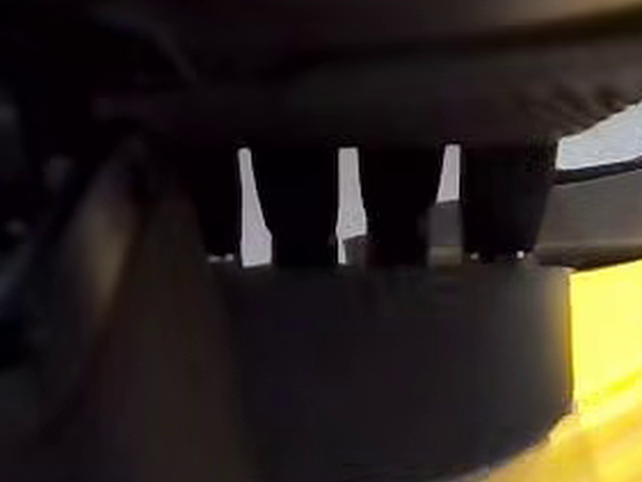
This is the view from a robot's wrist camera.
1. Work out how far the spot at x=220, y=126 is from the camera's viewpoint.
Looking through the camera, the spot at x=220, y=126 is about 0.066 metres away.
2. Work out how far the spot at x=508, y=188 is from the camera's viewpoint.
Looking through the camera, the spot at x=508, y=188 is about 0.130 metres away.
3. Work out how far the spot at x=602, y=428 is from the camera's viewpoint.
Looking through the camera, the spot at x=602, y=428 is about 0.151 metres away.
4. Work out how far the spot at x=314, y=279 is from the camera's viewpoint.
Looking through the camera, the spot at x=314, y=279 is about 0.082 metres away.
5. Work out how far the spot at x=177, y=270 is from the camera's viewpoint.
Looking through the camera, the spot at x=177, y=270 is about 0.065 metres away.
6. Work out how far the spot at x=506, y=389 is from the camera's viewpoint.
Looking through the camera, the spot at x=506, y=389 is about 0.095 metres away.
